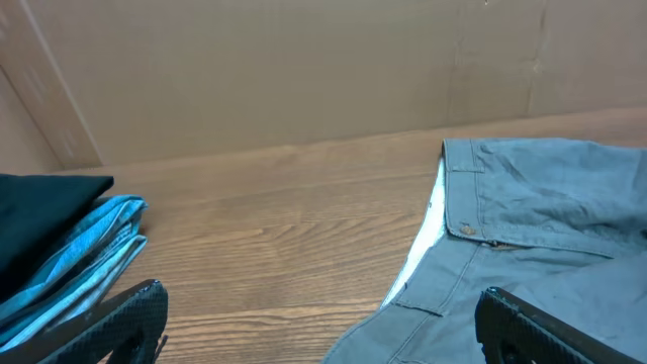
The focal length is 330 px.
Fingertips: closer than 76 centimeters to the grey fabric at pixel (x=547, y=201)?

yes

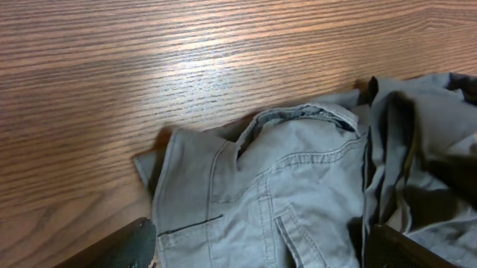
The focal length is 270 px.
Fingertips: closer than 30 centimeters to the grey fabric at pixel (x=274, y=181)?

yes

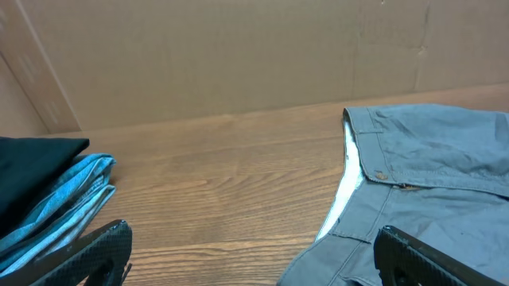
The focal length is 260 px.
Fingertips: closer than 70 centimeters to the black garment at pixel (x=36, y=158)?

yes

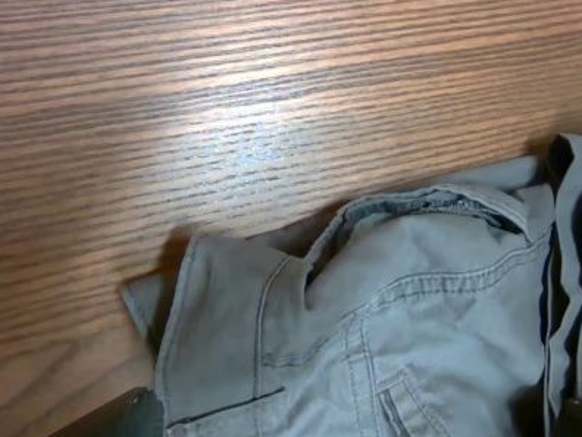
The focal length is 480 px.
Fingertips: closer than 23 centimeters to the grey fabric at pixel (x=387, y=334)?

yes

